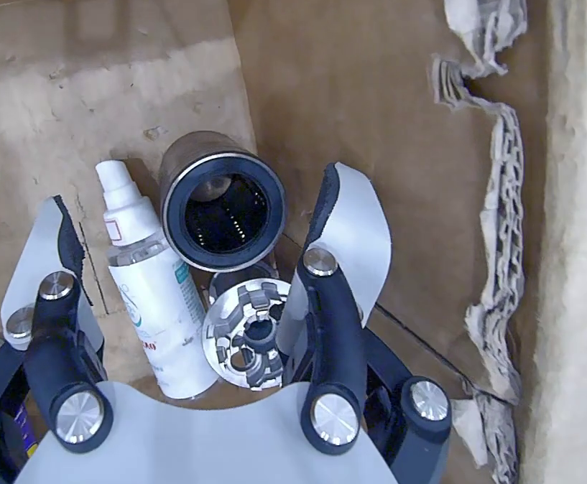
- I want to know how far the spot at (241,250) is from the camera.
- Approximately 14.6 cm
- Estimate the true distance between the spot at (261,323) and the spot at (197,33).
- Approximately 15.5 cm
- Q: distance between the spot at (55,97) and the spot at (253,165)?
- Approximately 11.7 cm
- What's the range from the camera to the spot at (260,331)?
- Approximately 17.7 cm
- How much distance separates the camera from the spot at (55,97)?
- Approximately 15.2 cm
